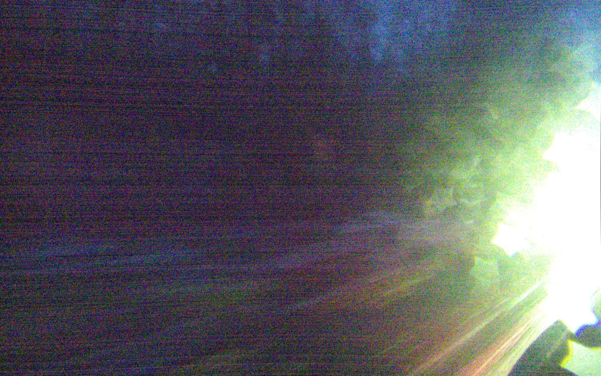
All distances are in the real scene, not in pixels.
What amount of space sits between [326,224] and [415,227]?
7.18 ft

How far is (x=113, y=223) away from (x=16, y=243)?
135cm

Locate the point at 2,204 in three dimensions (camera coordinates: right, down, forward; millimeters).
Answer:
(-4205, 277, 4442)

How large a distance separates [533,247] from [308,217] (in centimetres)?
501

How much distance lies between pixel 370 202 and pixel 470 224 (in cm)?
284

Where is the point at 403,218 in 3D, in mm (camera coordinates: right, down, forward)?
(2866, 890, 8364)

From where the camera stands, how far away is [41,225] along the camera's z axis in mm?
4342

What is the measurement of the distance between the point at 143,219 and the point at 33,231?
145 centimetres

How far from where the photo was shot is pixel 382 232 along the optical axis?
22.7 ft

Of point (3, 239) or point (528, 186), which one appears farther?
point (528, 186)

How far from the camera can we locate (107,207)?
5943 millimetres

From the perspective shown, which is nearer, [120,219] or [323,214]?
[120,219]

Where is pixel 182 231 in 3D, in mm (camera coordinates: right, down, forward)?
(-1845, 725, 5018)

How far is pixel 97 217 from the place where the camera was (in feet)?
16.4

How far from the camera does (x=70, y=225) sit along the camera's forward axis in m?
4.51

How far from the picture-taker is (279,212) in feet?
26.4

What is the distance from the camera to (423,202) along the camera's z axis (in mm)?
10860

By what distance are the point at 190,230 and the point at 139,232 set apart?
81cm

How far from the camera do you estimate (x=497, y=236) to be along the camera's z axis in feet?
24.1

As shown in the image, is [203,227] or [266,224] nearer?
[203,227]

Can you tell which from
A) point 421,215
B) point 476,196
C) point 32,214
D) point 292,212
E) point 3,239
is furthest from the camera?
point 476,196

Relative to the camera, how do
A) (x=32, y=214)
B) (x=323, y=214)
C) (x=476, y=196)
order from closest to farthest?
(x=32, y=214), (x=323, y=214), (x=476, y=196)

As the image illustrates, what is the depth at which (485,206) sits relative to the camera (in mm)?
10660
